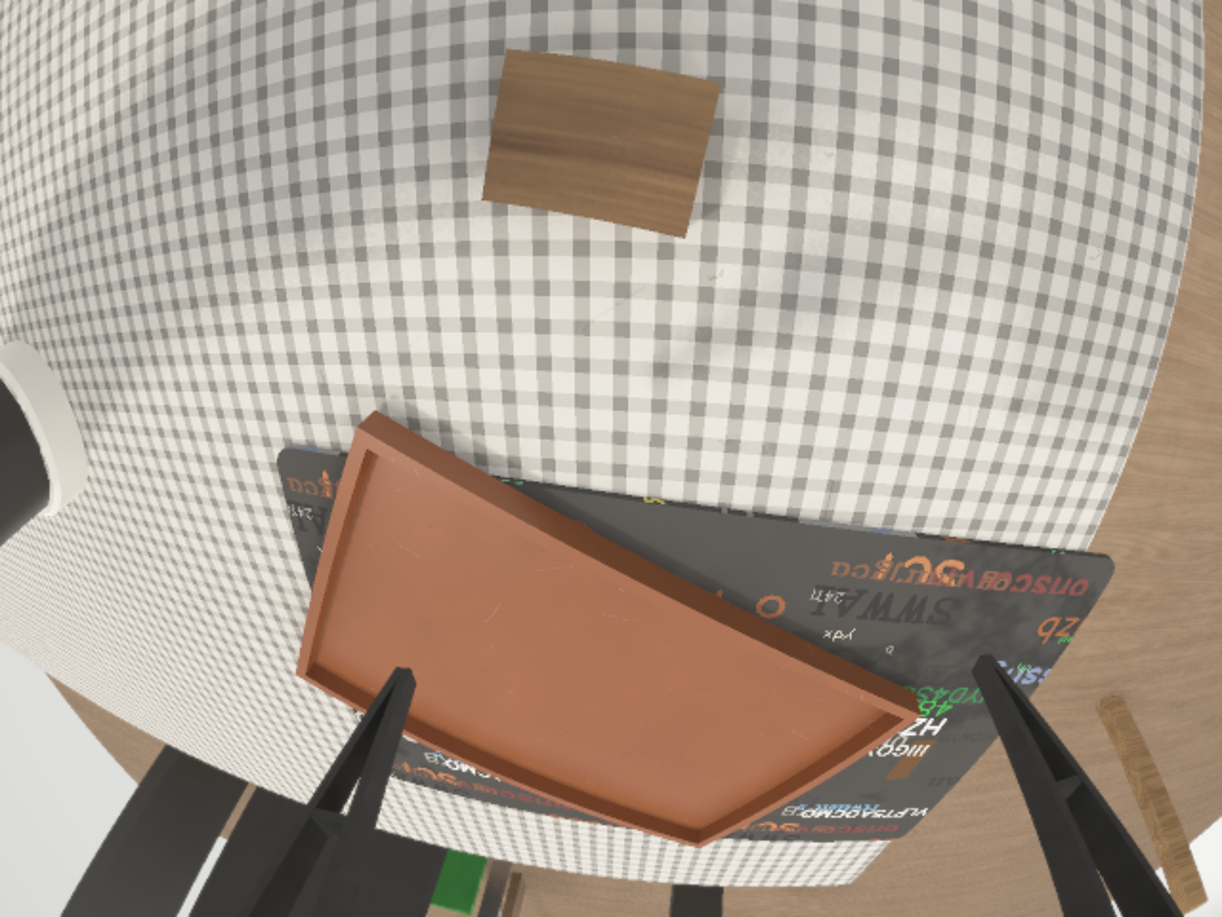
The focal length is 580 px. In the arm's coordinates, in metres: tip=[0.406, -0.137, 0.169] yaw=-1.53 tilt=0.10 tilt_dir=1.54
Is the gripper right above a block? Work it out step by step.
Block: at (600, 140)
Where the gripper would land: (710, 456)
Gap right in the image ≈ -0.026 m
Gap up in the image ≈ 0.081 m
Image right, in the arm's axes = (cos(yaw), sin(yaw)) = (cos(-1.53), sin(-1.53)) = (0.041, -0.999)
Image up, in the arm's axes = (-sin(yaw), cos(yaw)) = (0.999, 0.041)
Move = gap right × image right + gap up × image up = -0.026 × (0.041, -0.999) + 0.081 × (0.999, 0.041) = (0.080, 0.029) m
New position = tip + move = (0.406, -0.137) + (0.080, 0.029) = (0.486, -0.108) m
Distance to move = √(0.080² + 0.029²) = 0.085 m
Lined up (within 0.02 m)? 0.085 ≥ 0.02, so no
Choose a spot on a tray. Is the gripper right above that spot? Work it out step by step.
Tray: at (571, 654)
Where the gripper would land: (710, 456)
Gap right in the image ≈ -0.041 m
Gap up in the image ≈ -0.077 m
Image right, in the arm's axes = (cos(yaw), sin(yaw)) = (cos(-1.53), sin(-1.53)) = (0.041, -0.999)
Image up, in the arm's axes = (-sin(yaw), cos(yaw)) = (0.999, 0.041)
Move = gap right × image right + gap up × image up = -0.041 × (0.041, -0.999) + (-0.077) × (0.999, 0.041) = (-0.079, 0.038) m
New position = tip + move = (0.406, -0.137) + (-0.079, 0.038) = (0.327, -0.099) m
Distance to move = √((-0.079)² + 0.038²) = 0.088 m
Lined up (within 0.02 m)? 0.088 ≥ 0.02, so no
